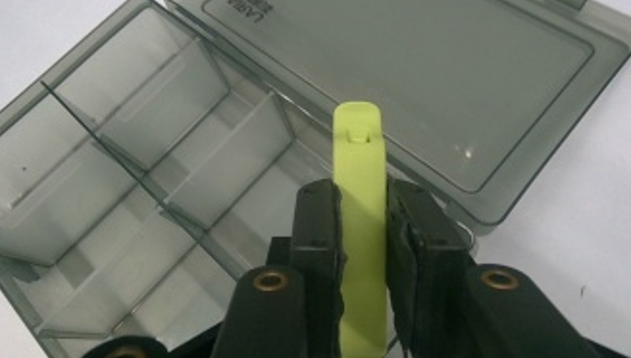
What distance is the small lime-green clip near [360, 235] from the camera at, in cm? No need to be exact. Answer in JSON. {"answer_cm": 9}
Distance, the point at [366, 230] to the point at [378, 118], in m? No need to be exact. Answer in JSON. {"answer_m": 0.03}
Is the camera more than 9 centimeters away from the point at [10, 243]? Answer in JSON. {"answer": true}
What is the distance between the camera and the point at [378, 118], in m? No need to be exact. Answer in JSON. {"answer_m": 0.10}
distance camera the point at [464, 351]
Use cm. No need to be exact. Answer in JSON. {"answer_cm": 7}
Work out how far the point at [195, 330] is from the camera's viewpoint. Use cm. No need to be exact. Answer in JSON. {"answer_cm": 18}
